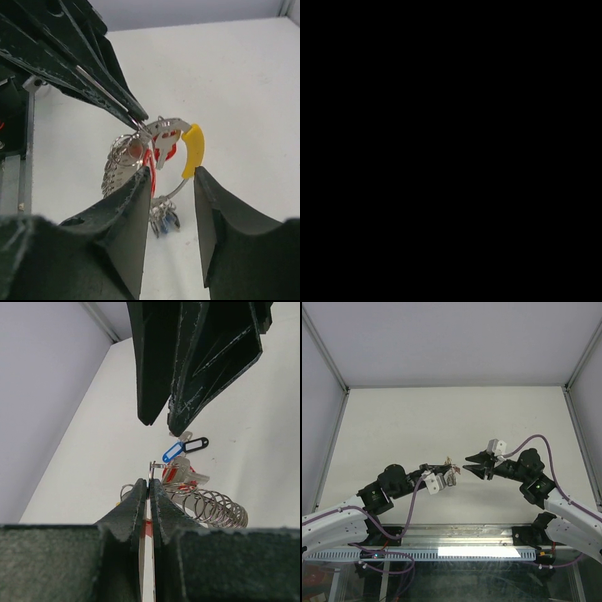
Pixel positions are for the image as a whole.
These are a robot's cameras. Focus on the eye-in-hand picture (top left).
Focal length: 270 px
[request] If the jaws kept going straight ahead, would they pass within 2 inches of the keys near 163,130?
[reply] Yes.
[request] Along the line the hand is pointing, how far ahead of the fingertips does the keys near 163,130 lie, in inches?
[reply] 1.9
